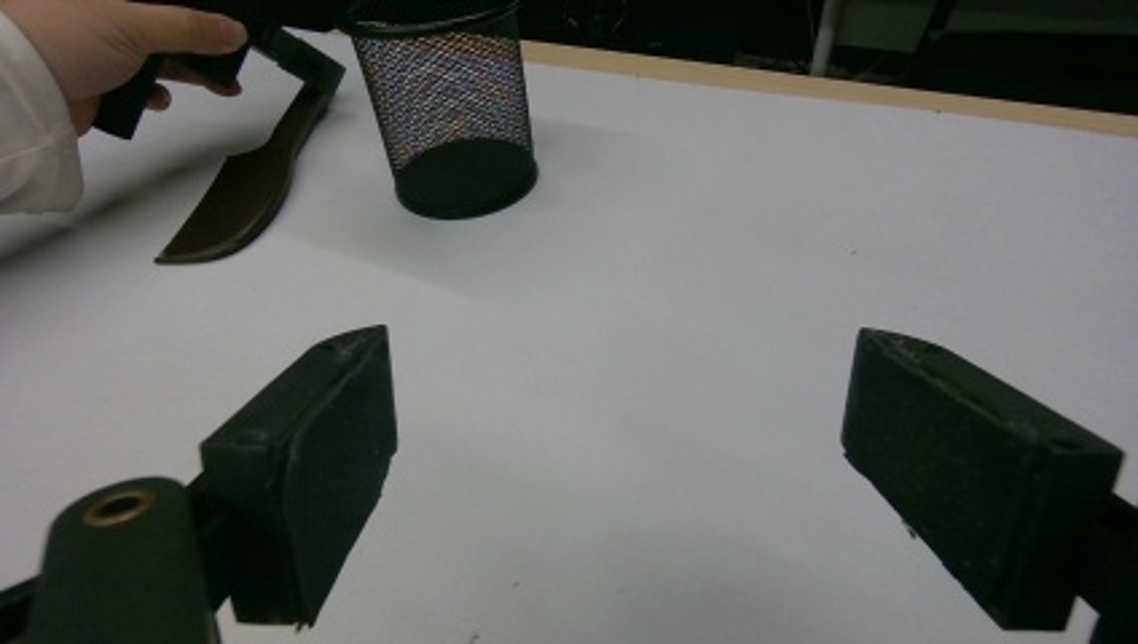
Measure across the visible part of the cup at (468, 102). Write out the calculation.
Actual size: about 7.5 cm
Endpoints: (376, 114), (525, 96)
Apparent size = sqrt((525 - 376)^2 + (114 - 96)^2) = 150 px
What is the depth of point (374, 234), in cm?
31.2
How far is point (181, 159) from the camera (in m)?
0.392
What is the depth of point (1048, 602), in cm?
6.6
